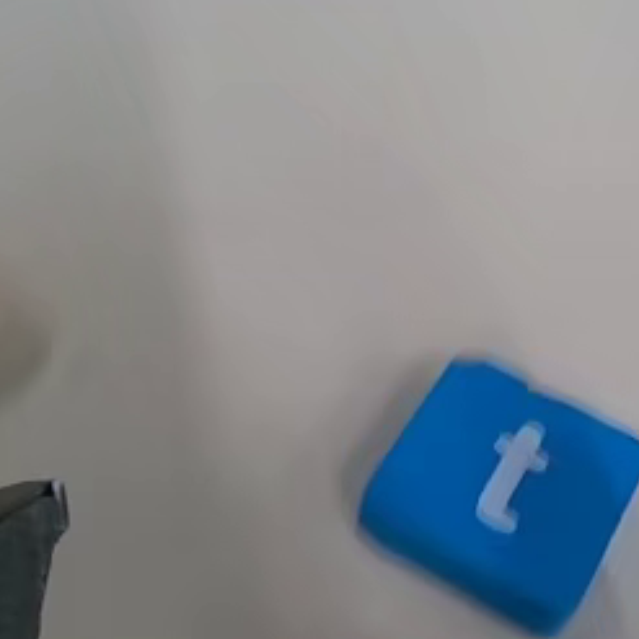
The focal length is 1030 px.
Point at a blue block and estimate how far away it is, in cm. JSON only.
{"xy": [505, 482], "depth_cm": 13.6}
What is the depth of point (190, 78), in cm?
18.5
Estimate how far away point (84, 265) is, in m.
0.158
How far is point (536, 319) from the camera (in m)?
0.155
